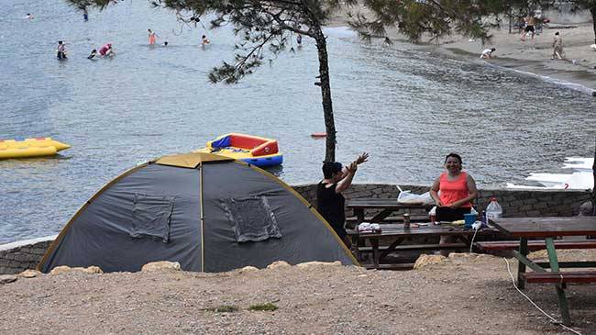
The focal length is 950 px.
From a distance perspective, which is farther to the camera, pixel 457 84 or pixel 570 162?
pixel 457 84

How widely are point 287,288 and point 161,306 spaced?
3.81 ft

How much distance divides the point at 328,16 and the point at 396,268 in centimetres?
463

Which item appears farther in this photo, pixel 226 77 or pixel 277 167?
pixel 277 167

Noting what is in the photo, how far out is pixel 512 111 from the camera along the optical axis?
38.6 meters

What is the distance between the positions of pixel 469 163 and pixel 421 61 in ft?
101

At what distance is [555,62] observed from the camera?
2016 inches

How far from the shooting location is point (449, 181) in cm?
1122

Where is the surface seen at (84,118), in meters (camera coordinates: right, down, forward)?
(-8.99, -2.05, 39.88)

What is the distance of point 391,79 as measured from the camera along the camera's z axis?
50688 mm

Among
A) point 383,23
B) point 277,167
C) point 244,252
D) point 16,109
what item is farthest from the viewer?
point 16,109

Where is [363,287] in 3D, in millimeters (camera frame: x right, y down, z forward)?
(553, 1013, 7973)

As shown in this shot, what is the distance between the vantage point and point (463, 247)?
425 inches

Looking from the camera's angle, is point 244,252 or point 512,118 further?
point 512,118

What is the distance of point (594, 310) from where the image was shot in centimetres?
709

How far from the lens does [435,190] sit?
11.4 metres

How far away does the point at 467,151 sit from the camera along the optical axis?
3027 centimetres

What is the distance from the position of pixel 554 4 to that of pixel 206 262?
15.6ft

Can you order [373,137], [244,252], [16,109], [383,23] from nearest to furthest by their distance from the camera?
[244,252] < [383,23] < [373,137] < [16,109]

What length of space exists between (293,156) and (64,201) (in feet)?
26.5

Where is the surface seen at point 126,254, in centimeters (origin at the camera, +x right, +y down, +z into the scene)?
(-184, 93, 1012)

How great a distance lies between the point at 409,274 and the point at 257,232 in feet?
6.93

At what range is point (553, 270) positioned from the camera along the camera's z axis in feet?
22.4
